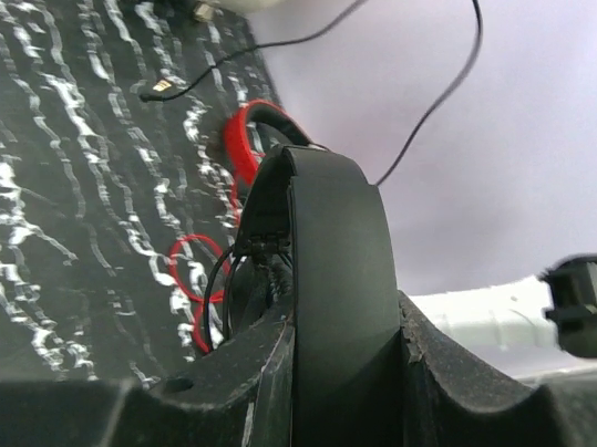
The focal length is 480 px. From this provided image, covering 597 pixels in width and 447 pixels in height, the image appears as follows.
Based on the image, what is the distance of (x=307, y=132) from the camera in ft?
2.808

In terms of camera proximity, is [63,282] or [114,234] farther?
[114,234]

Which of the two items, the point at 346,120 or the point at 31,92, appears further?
the point at 346,120

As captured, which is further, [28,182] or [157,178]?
[157,178]

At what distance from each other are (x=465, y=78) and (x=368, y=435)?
70.9cm

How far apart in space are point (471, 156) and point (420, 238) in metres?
0.164

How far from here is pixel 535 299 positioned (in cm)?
46.7

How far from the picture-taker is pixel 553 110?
661 mm

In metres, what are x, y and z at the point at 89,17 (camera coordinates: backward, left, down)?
(-0.546, 0.223, -0.222)

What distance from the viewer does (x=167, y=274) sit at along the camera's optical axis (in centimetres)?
52.3

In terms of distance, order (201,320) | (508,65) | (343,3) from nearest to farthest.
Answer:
(201,320) → (508,65) → (343,3)

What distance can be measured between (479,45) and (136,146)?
19.74 inches

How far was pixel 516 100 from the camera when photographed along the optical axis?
2.237 feet

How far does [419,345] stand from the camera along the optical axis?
92 mm

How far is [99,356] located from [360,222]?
387 mm

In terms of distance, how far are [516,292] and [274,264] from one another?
14.41 inches

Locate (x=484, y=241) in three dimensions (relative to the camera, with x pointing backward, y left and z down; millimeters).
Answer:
(-755, -306, 30)

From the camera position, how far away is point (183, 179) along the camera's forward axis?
58.8 centimetres

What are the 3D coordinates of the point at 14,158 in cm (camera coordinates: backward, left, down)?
(-43.3, 23.7, -5.4)

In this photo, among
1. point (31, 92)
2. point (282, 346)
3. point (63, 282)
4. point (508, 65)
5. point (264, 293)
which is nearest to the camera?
point (282, 346)

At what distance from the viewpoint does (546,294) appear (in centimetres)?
46.5

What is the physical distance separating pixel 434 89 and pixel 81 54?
1.597 ft

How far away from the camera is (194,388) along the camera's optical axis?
0.240 feet
